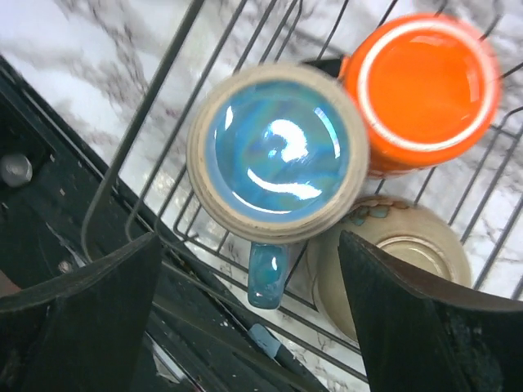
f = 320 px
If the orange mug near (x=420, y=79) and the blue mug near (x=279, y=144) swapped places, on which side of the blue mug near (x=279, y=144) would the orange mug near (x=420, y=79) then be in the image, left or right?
left
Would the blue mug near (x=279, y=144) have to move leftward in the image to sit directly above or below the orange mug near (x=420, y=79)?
no
